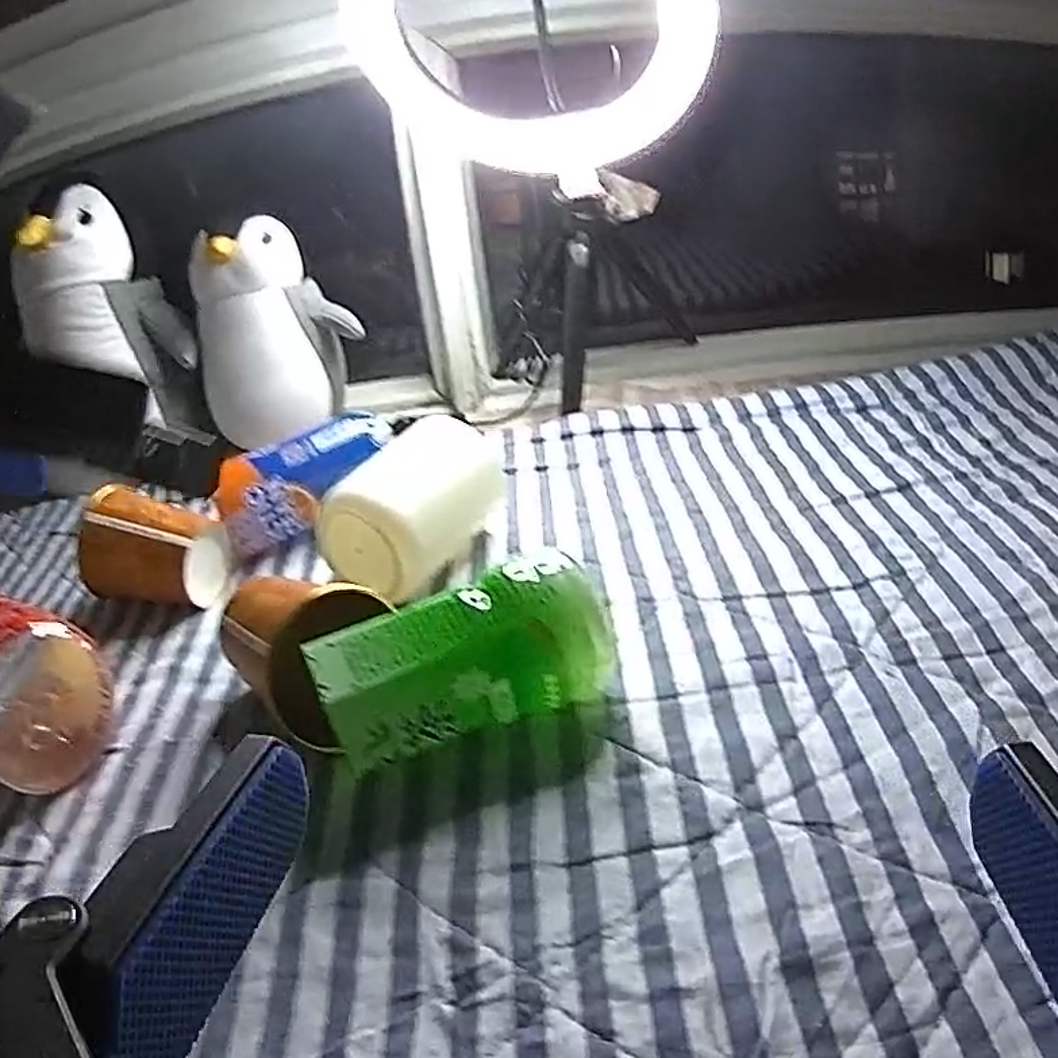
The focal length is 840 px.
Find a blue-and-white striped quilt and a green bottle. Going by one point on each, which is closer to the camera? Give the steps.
Blue-and-white striped quilt: pixel (680, 1020), depth ≈ 22.5 cm
Green bottle: pixel (522, 642), depth ≈ 33.3 cm
Compare the depths: 22.5 < 33.3
Answer: blue-and-white striped quilt
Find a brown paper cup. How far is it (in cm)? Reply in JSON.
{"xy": [274, 618], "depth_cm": 33.3}
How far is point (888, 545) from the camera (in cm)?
45.9
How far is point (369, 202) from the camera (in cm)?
72.4
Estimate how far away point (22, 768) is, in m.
0.301
